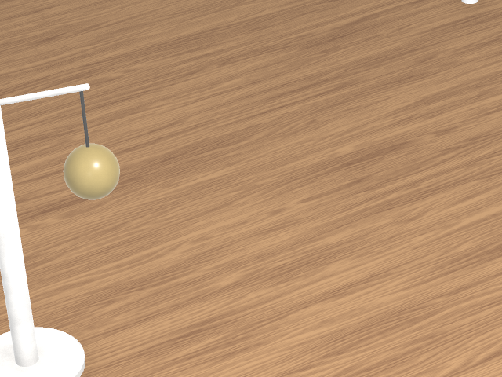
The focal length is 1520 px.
Prompt: From the camera's point of view, how much farther is the point at (462, 153) than the point at (16, 369)? Roughly is fine.
Response: 0.4 metres

Prompt: Depth check: is the ball at (91, 171) in front of the point at (129, 64) from the camera's point of view? Answer yes or no.
Response: yes

Prompt: How far away from the viewer does the point at (500, 250) sit? Roughly is fine.
Response: 1.9 metres

Prompt: Not the pixel distance, the real one: how far is the point at (227, 12) from the ball at (91, 171)? Roughly is fine.
Response: 1.1 metres

Prompt: The point at (227, 12) — depth? Roughly is fine.
Response: 2.5 metres

Prompt: What's the depth of the point at (247, 91) in this frame? Roughly is fine.
Response: 2.3 metres

Prompt: Measure how far the point at (16, 369) and the point at (247, 91) are from each other. Roughly is fine.
Response: 0.7 metres

